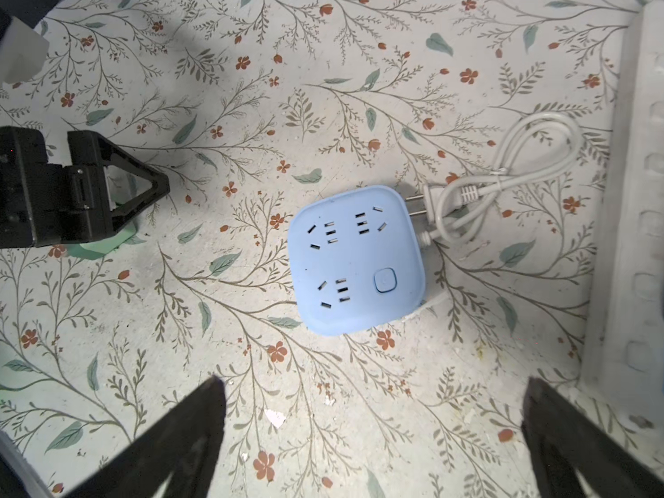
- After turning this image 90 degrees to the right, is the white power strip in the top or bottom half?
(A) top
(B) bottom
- (B)
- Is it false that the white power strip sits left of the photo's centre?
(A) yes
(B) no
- (A)
